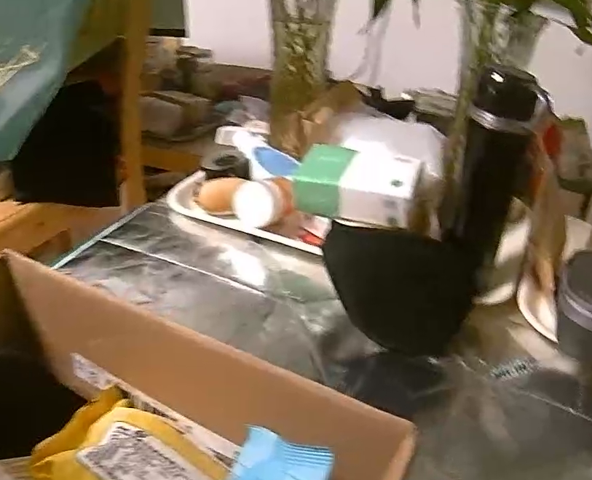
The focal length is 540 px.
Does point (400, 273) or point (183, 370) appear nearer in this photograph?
point (183, 370)

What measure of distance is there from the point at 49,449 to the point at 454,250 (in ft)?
1.205

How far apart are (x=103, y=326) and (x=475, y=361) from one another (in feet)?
1.143

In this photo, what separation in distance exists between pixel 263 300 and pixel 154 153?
0.667 m

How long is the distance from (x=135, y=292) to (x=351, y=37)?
92.7cm

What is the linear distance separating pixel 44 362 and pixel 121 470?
0.142m

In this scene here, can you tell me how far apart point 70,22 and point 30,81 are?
11.6 cm

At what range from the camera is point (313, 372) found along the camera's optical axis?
0.464 meters

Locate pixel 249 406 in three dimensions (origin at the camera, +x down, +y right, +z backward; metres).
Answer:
(0.075, -0.021, -0.240)

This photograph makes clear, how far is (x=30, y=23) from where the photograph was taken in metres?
0.811

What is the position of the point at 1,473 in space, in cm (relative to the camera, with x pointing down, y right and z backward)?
(9.1, -12.3, -18.7)

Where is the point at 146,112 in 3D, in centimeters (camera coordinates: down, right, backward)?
(-28.1, -31.0, -111.5)

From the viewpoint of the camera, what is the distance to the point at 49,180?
2.618 feet

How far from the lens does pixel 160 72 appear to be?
1.296m

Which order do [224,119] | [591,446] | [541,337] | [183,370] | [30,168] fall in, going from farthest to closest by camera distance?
[224,119] > [30,168] > [541,337] > [591,446] > [183,370]

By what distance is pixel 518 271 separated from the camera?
0.592m

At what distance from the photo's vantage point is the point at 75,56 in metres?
0.765

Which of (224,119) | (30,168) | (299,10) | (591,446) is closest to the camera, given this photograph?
(591,446)

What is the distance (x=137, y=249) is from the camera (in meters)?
0.619

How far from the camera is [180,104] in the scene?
1149mm

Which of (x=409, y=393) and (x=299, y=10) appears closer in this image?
(x=409, y=393)

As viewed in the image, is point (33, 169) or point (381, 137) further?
point (33, 169)

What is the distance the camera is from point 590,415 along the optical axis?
1.405 ft
